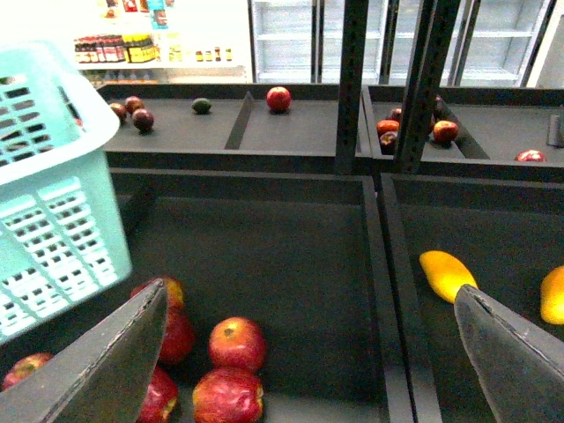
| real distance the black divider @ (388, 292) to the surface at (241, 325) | 23 centimeters |
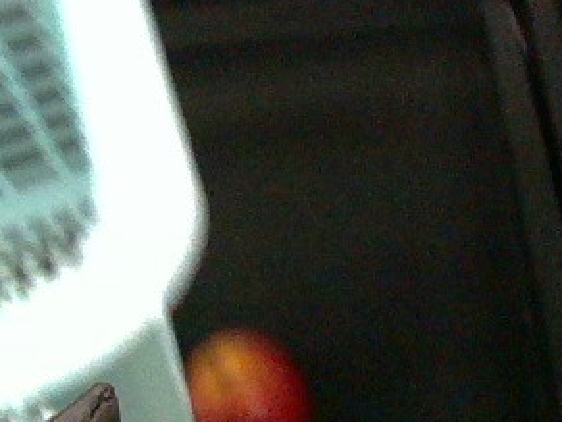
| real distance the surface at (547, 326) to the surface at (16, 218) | 32 centimeters |
